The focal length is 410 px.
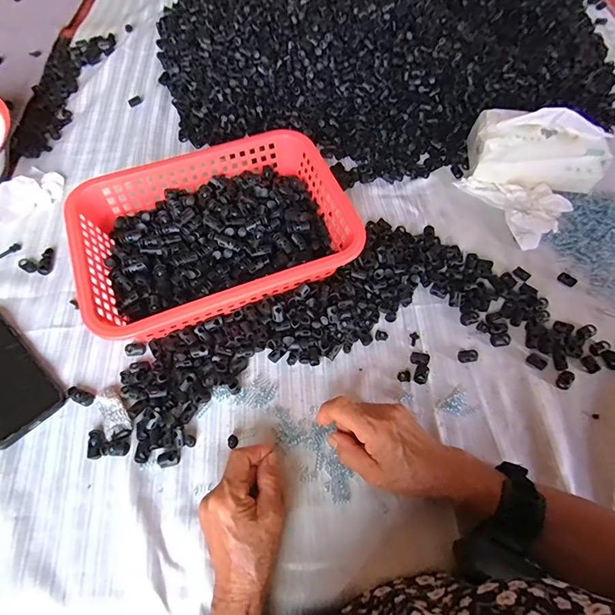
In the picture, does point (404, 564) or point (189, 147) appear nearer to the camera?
point (404, 564)

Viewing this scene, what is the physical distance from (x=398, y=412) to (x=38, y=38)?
2.903 feet

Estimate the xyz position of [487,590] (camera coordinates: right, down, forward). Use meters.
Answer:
(0.120, 0.187, 0.271)

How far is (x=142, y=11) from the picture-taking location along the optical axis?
2.550 feet

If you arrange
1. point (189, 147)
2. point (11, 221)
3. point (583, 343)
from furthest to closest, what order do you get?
point (189, 147)
point (11, 221)
point (583, 343)

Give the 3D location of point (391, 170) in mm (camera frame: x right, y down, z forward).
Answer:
(120, -196, 582)

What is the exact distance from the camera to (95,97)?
65.7cm

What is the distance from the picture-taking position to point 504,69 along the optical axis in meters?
0.601

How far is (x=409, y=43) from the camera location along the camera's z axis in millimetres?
596

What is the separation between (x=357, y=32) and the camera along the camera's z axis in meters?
0.598

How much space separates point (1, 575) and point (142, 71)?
2.321 feet

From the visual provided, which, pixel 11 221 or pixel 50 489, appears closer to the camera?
pixel 50 489

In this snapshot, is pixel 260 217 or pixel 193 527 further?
pixel 260 217

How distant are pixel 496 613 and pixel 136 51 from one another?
881mm

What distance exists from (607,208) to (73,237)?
2.218ft

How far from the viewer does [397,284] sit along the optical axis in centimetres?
48.6

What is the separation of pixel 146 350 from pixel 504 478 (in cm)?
37.8

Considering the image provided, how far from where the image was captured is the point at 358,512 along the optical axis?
382 mm

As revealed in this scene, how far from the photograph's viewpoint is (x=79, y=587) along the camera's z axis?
0.353 metres

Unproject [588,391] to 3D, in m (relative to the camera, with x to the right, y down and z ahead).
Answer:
(0.307, 0.091, 0.446)

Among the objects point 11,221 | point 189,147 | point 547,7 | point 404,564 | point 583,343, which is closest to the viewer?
point 404,564

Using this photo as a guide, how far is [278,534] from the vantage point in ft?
1.104

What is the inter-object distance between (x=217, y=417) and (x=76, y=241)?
23.9 centimetres
